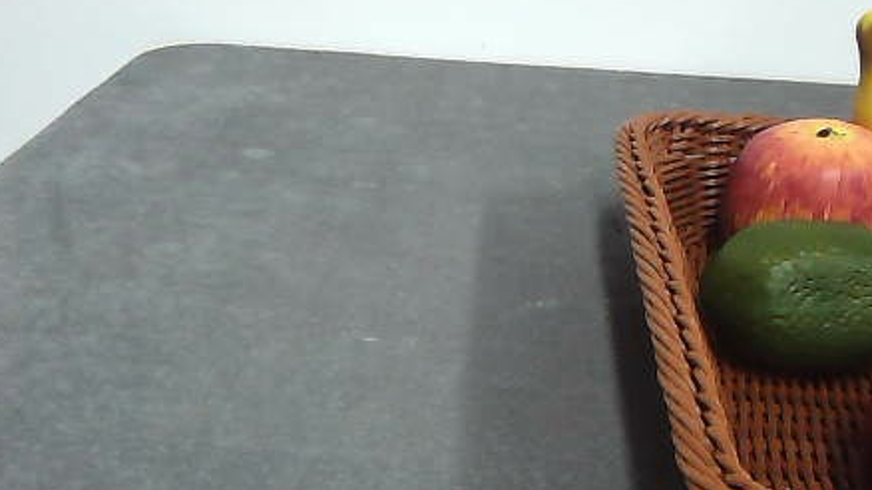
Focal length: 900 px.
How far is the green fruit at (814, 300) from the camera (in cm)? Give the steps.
True size ≈ 5.5 cm
Edge pixels: (814, 222), (814, 371)
Size in pixels = 371 - 222 = 149 px
Depth = focal length · true size / size in pixels = 900 · 5.5 / 149 = 33.2 cm
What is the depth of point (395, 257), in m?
0.43
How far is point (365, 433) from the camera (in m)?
0.32
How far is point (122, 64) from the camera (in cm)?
70.8
